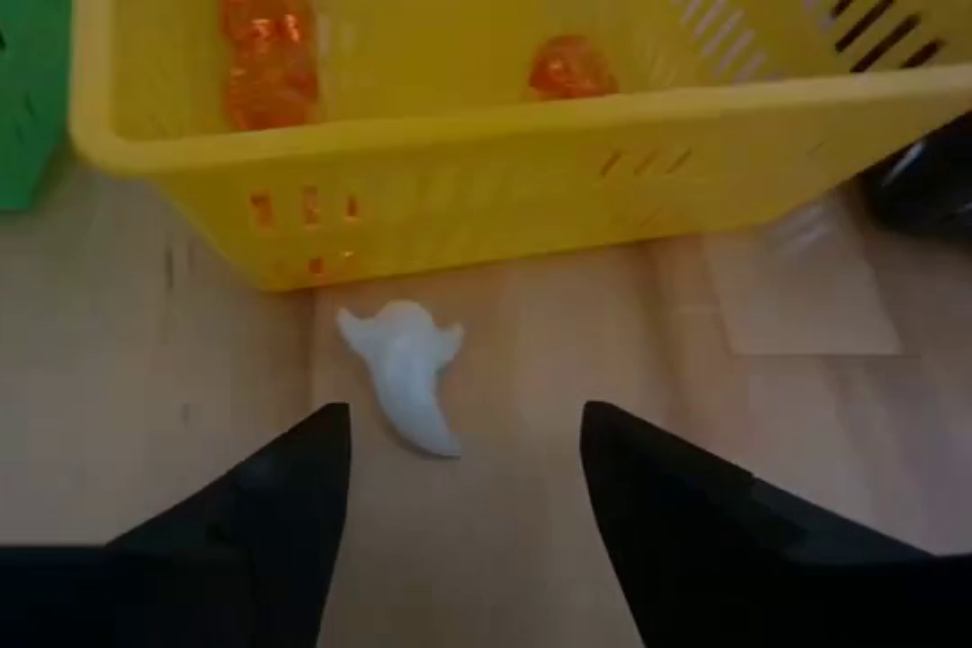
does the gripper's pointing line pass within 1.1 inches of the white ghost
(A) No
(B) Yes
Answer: B
